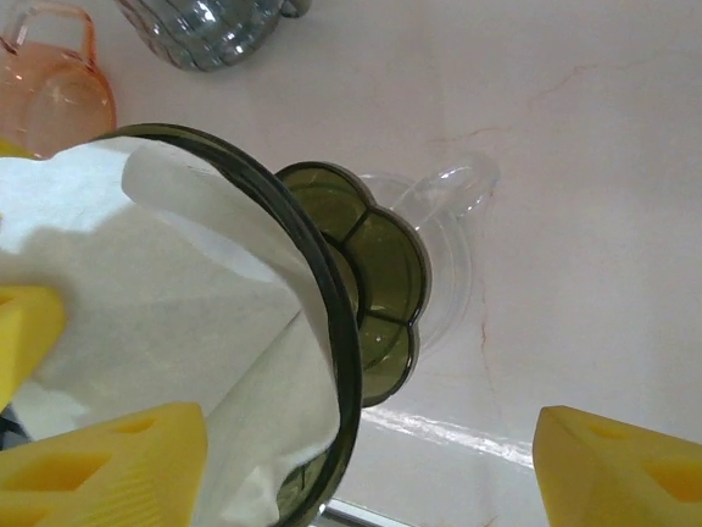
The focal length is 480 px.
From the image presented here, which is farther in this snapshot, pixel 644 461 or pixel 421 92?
pixel 421 92

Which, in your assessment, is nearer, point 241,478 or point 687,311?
point 241,478

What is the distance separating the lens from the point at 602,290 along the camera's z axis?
9.48 inches

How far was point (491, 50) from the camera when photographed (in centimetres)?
25.4

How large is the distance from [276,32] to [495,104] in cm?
14.2

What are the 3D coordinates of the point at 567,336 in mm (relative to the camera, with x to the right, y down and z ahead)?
(113, 38, 247)

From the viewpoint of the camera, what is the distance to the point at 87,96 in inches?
13.18

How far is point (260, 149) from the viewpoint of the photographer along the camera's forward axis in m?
0.299

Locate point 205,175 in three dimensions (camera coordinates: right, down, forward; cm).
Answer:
(-3.3, -2.0, 11.0)

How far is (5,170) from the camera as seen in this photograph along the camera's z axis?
5.04 inches

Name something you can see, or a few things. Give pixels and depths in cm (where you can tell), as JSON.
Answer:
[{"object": "dark olive dripper", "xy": [384, 281], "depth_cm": 17.3}, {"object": "clear glass cup", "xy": [457, 238]}, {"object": "white coffee filter", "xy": [160, 281]}, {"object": "grey glass pitcher", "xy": [201, 5]}, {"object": "orange glass cup", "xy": [49, 86]}]

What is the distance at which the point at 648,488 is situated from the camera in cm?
6.1

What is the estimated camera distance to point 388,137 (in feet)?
0.897

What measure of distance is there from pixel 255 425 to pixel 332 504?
208mm

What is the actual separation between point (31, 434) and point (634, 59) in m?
0.288

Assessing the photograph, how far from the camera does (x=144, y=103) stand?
0.325 meters

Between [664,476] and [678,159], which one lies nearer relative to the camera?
[664,476]

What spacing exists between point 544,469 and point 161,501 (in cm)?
6.7
